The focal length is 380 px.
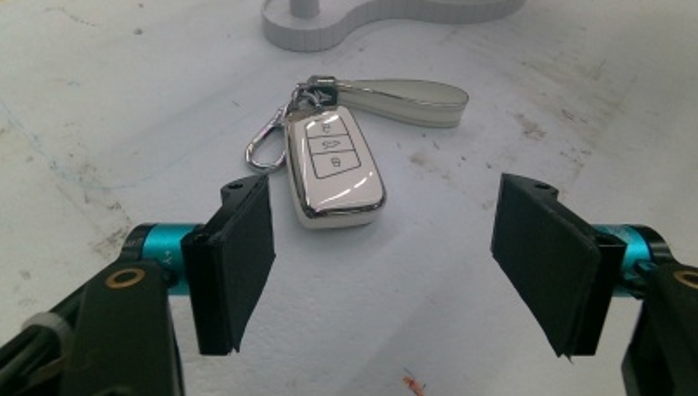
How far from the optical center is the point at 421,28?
275mm

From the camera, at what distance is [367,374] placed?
0.14 m

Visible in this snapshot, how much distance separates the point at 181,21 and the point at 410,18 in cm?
16.5

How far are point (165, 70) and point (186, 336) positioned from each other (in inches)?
6.70

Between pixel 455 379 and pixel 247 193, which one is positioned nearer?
pixel 247 193

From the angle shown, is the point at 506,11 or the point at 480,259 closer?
the point at 480,259

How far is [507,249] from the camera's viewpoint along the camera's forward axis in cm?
10.6

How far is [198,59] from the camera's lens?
0.785ft

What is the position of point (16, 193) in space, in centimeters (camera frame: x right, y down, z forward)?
(-15.6, -0.2, 17.6)

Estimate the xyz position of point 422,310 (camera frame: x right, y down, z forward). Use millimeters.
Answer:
(30, 46, 155)

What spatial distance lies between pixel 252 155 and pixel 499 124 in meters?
0.14

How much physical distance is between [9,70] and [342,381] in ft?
0.85

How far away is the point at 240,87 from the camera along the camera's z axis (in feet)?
0.74

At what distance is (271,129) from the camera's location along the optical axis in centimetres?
20.6

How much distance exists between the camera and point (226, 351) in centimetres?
7.8

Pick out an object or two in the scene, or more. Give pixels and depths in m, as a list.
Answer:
- strap (408, 101): 0.205 m
- key fob (334, 167): 0.170 m

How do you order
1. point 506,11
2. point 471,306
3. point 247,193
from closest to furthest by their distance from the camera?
point 247,193 < point 471,306 < point 506,11

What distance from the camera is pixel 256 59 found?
24.2 centimetres
